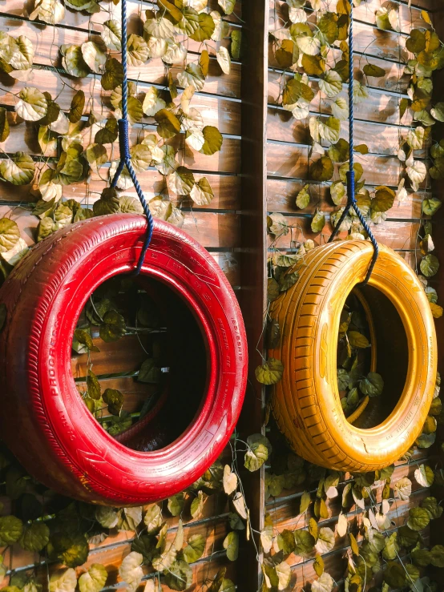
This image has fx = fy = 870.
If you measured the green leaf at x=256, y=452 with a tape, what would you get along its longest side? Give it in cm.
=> ~8.6 cm
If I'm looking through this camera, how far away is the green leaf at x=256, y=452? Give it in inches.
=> ~79.0 in
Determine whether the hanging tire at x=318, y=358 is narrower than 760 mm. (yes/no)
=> yes
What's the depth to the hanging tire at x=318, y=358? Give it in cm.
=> ~191.8 cm
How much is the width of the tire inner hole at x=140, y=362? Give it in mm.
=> ~386 mm
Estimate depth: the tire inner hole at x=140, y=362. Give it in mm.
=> ~1947 mm
